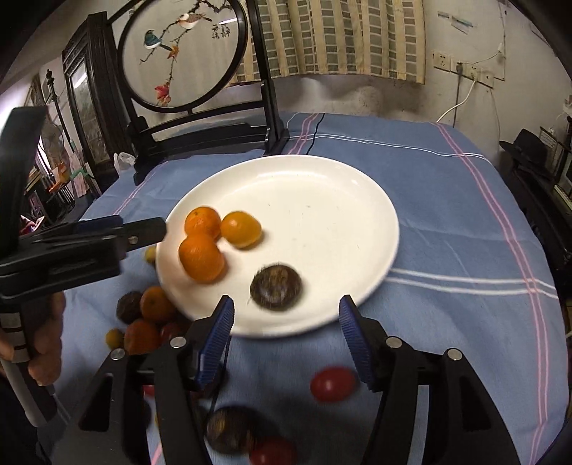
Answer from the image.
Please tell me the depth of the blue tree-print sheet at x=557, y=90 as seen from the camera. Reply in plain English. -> No blue tree-print sheet in view, so I can't say.
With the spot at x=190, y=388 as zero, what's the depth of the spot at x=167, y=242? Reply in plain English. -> Looks like 15.8 cm.
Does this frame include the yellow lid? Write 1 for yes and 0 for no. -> 0
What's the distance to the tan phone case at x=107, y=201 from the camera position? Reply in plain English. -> I can't spot any tan phone case.
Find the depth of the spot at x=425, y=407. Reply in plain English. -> 10.4 cm.
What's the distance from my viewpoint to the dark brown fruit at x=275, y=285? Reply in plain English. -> Looks like 16.8 cm.
